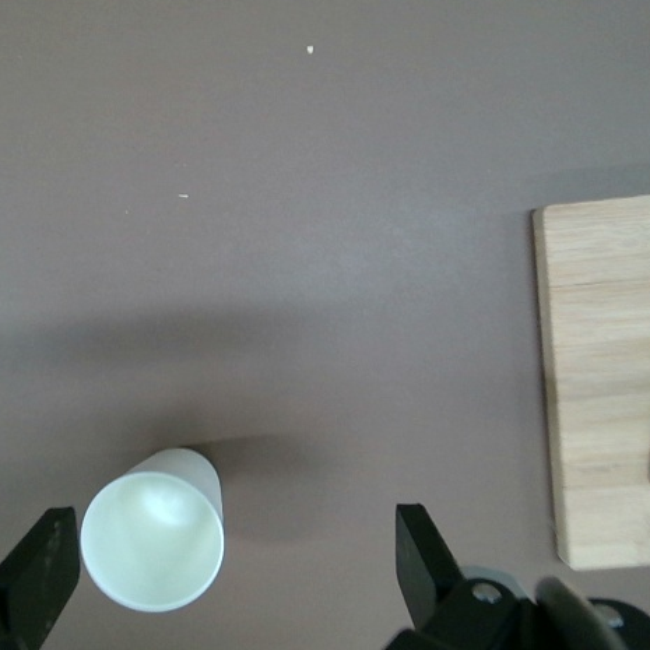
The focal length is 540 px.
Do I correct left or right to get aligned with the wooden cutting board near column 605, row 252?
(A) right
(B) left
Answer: A
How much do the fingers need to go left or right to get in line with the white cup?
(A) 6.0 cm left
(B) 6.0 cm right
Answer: A
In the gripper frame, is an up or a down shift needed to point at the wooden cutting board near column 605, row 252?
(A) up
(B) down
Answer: A
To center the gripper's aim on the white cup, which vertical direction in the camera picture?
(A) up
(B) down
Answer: B
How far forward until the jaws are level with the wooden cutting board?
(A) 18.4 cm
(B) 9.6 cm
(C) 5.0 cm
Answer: A
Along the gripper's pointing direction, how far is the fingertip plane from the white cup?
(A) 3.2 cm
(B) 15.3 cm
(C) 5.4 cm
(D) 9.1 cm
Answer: B
